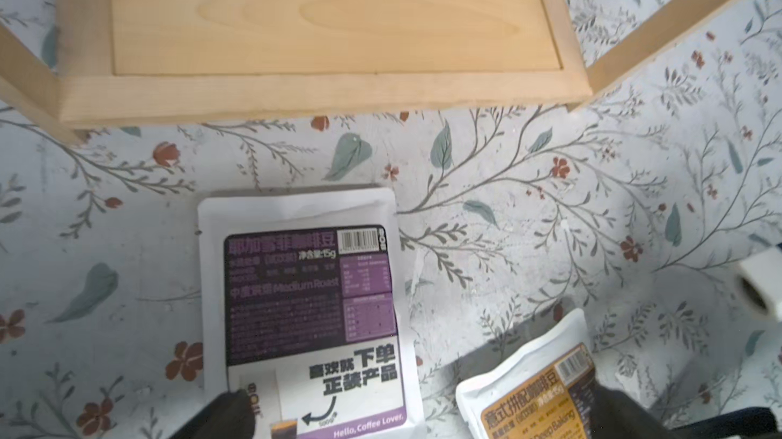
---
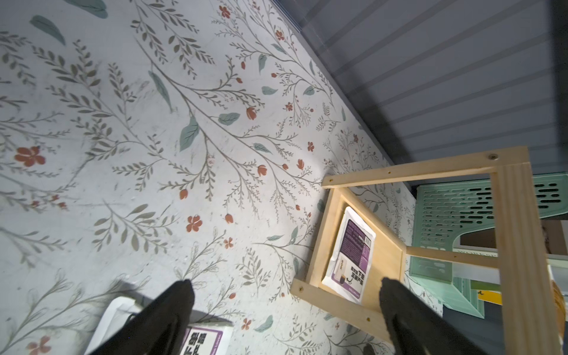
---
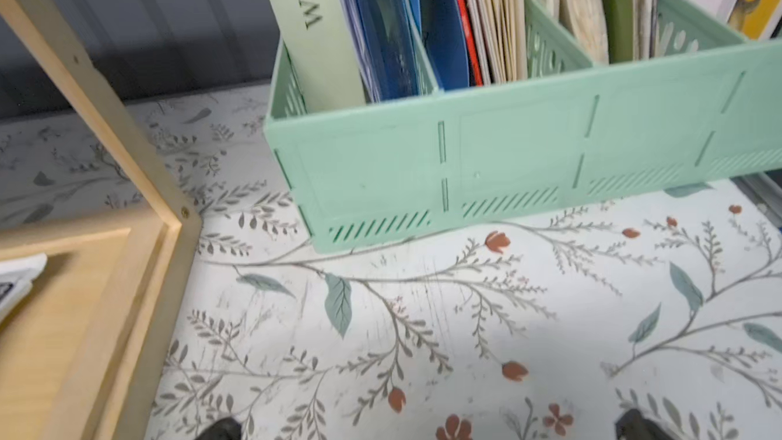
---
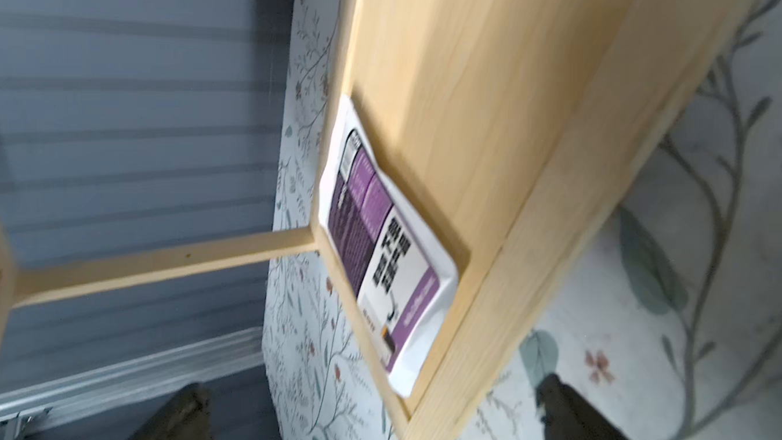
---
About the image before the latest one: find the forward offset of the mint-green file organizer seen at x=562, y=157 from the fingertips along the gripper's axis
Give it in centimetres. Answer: roughly 16.4 cm
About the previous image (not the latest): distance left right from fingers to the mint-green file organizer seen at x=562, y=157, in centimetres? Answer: 7.3 cm right
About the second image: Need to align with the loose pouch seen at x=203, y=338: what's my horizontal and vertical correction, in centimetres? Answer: 7.9 cm left; 13.1 cm down
